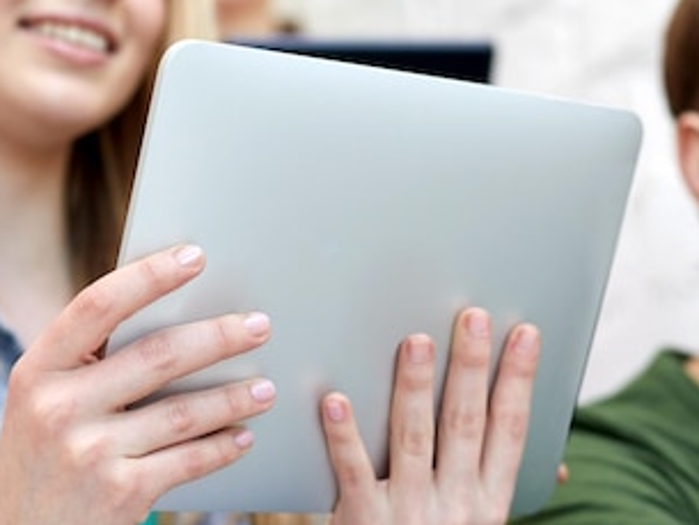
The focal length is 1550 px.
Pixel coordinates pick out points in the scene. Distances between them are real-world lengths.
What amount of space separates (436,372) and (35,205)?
1.53ft

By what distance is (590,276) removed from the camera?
0.86 m

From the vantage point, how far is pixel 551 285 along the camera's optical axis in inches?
33.2

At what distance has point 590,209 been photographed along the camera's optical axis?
839 mm

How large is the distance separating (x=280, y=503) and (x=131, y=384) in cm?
16

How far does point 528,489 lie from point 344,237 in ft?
0.75

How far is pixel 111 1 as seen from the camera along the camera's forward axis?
112 cm

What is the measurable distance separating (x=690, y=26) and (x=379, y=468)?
56 cm

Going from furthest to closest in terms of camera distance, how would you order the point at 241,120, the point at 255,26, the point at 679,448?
the point at 255,26 > the point at 679,448 > the point at 241,120

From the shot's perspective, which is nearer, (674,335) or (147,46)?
(147,46)

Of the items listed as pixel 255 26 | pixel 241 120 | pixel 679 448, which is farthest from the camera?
pixel 255 26

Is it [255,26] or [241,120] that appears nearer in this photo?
[241,120]

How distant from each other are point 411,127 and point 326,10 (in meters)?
1.63

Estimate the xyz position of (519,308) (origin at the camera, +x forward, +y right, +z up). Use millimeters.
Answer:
(838, 92, -25)

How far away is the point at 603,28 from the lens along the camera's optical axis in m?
1.77

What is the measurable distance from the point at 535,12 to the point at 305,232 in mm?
1210

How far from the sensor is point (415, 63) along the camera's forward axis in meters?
1.26

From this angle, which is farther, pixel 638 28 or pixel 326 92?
pixel 638 28

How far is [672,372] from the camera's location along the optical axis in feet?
3.82

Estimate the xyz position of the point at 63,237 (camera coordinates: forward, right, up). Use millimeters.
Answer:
(1209, -223, 20)

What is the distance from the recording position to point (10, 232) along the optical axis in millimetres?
1164

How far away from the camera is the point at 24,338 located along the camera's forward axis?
1.11 meters

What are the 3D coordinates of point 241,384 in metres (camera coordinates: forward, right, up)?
(0.76, -0.05, -0.06)
